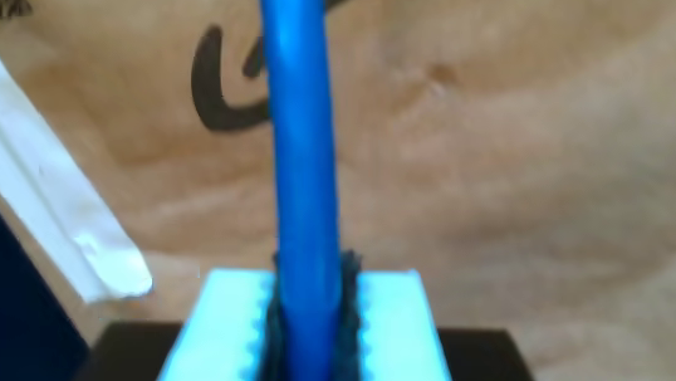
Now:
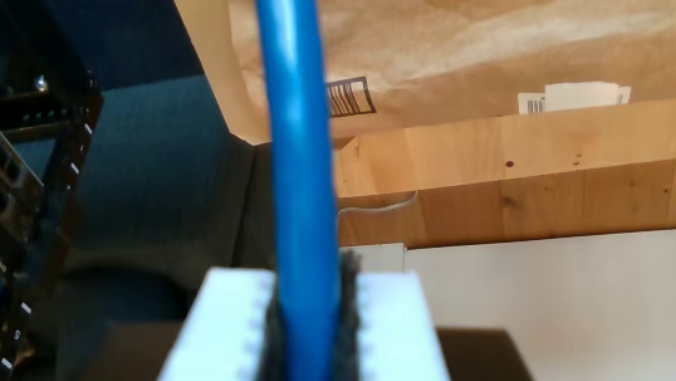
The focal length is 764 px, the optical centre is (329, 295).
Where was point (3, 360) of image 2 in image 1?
out of view
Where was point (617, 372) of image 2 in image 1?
out of view
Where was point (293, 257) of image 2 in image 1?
moved
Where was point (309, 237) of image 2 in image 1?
moved
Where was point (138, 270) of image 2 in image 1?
out of view
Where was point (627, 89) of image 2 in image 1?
out of view
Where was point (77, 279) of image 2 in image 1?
out of view
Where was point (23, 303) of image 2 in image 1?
out of view
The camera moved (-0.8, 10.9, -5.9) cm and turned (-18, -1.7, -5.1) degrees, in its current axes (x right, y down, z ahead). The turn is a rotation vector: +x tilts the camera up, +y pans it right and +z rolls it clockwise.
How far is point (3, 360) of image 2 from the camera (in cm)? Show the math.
Same point in image 1: out of view, so can't triangulate
Depth ≈ 52.8 cm
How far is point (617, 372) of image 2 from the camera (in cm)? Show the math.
Same point in image 1: out of view, so can't triangulate
Depth ≈ 202.4 cm
